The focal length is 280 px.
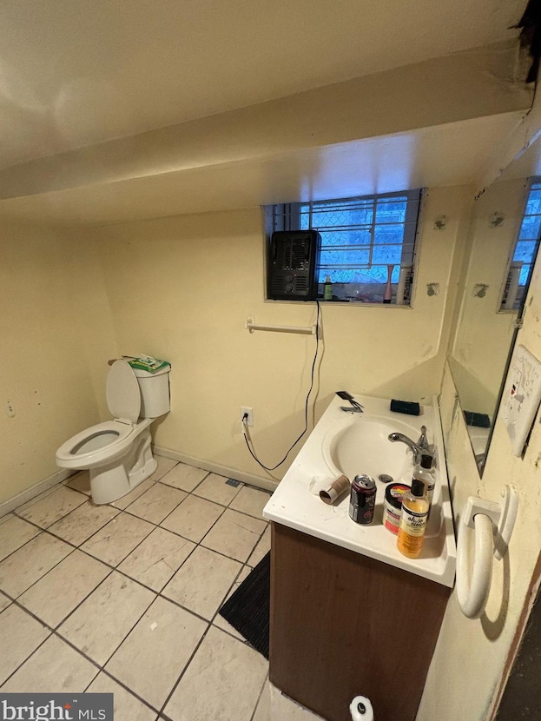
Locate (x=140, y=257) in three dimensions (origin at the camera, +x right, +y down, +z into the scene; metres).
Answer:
(-0.85, -0.67, 1.85)

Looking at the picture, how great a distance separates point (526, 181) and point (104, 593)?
2087 mm

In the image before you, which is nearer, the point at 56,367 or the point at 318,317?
the point at 318,317

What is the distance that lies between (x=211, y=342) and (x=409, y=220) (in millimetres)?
1261

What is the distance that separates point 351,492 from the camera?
0.77 meters

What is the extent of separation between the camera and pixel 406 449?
1137 mm

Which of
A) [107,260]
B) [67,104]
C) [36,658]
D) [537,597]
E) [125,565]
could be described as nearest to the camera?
[537,597]

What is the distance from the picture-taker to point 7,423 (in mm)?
1749

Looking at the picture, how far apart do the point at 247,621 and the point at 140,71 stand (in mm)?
1923

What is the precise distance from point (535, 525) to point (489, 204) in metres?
0.89

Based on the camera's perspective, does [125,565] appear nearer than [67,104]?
No

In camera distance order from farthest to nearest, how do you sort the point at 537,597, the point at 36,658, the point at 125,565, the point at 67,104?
the point at 125,565 > the point at 36,658 > the point at 67,104 > the point at 537,597

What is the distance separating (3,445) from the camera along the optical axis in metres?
1.74

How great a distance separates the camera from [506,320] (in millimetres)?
574

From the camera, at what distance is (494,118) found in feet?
1.98

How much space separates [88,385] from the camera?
7.25 feet

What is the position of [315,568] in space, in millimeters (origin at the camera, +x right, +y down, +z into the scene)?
(128, 591, 804)

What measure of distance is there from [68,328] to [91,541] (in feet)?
4.55

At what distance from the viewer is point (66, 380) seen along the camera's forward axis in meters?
2.05

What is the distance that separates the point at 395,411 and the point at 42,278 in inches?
88.8

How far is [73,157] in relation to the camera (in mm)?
1068

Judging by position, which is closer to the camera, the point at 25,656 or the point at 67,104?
the point at 67,104

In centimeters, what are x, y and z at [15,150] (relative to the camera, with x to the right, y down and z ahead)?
(-97, -80, 108)
